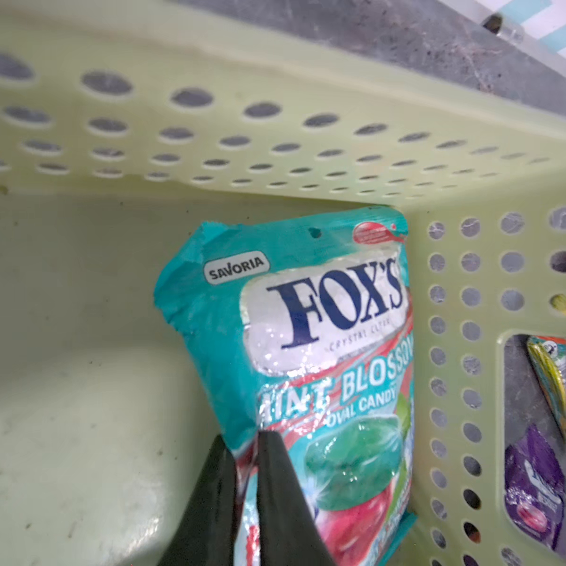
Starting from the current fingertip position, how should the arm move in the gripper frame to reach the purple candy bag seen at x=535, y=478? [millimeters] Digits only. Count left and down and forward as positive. -184, 108, 60
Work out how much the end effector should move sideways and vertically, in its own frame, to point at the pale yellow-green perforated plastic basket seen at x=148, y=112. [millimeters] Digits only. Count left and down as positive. 19, -86
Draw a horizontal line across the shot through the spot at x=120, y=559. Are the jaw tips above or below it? above
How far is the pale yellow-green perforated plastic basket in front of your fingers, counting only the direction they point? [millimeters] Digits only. 10
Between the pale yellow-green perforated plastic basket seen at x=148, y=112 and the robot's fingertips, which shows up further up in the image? the pale yellow-green perforated plastic basket seen at x=148, y=112
